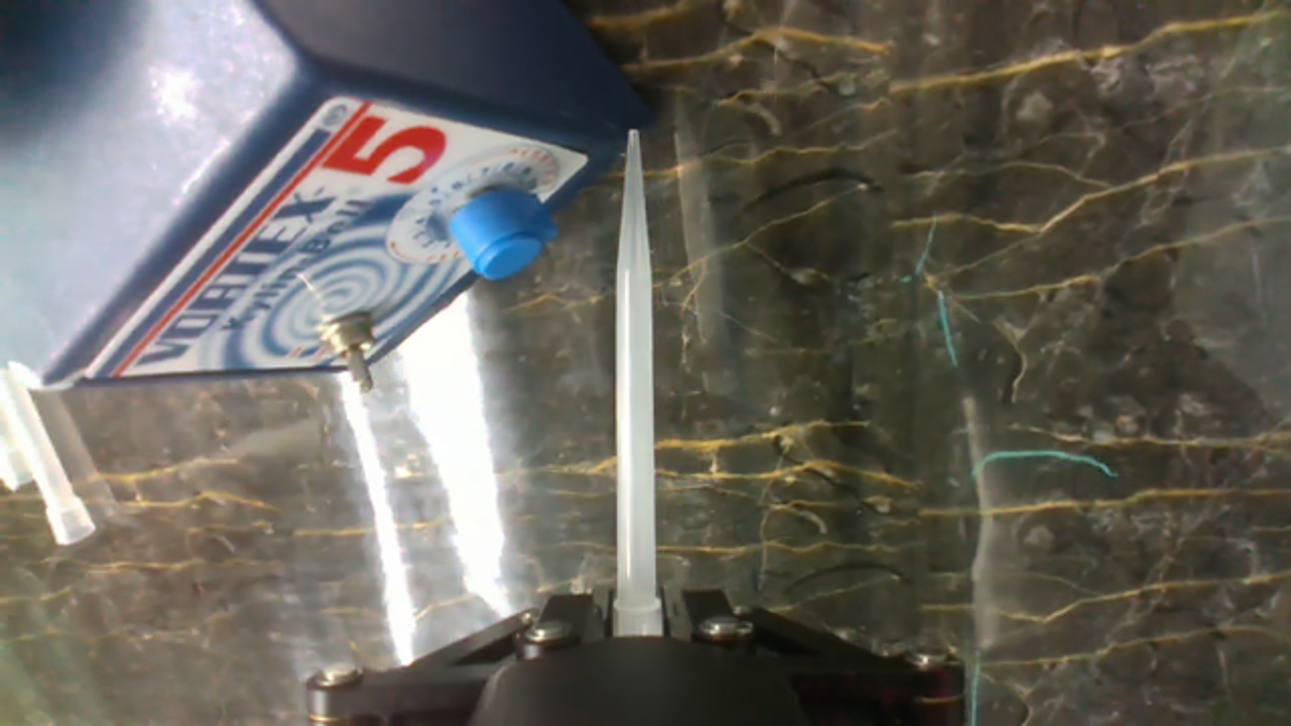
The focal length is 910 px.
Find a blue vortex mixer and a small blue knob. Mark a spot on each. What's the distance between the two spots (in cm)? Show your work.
Blue vortex mixer: pixel (265, 182), depth ≈ 18.3 cm
Small blue knob: pixel (497, 230), depth ≈ 22.7 cm
Gap in the image plane ≈ 3.9 cm
Depth gap = 22.7 - 18.3 = 4.4 cm
Total distance = √(gap in the image plane² + depth gap²) = √(3.9² + 4.4²) = 5.9 cm
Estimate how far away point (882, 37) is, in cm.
26.5
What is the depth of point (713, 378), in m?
0.322
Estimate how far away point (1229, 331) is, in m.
0.279
